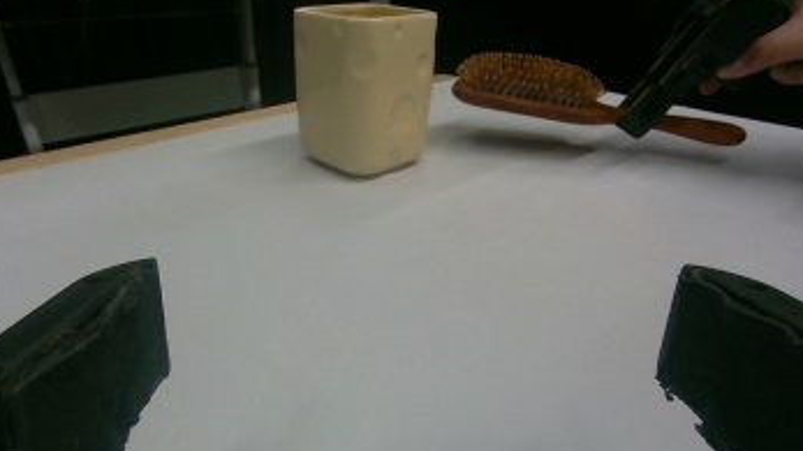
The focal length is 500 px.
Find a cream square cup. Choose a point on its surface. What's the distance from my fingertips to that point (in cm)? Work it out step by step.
Where the fingertips would meet: at (408, 295), depth ~ 11.4 cm
Cream square cup: at (364, 42), depth ~ 32.3 cm
Ahead = object depth - fingertip depth = 32.3 - 11.4 = 20.9 cm
Right of the fingertips ~ -1.1 cm
Down from the fingertips ~ -14.9 cm
Straight-line distance = sqrt(ahead**2 + right**2 + down**2) = sqrt(20.9**2 + (-1.1)**2 + (-14.9)**2) = 25.7 cm
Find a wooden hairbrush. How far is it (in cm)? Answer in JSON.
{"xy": [517, 82], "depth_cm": 42.0}
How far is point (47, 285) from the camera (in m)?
0.254
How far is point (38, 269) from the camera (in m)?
0.267
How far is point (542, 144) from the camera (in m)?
0.454
